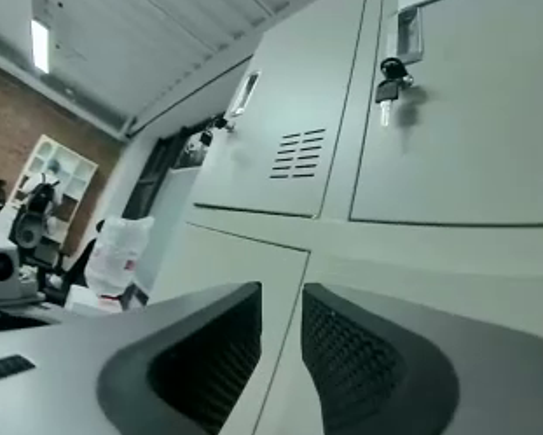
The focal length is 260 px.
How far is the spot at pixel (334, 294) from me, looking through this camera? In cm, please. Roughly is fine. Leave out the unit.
10

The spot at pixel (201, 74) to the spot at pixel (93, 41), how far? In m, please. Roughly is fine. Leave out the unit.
1.48

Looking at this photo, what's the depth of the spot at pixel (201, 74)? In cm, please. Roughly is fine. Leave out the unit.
227

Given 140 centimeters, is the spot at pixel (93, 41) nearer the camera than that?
No.

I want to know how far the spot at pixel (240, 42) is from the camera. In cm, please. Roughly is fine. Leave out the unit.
177

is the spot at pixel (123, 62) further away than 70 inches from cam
Yes.

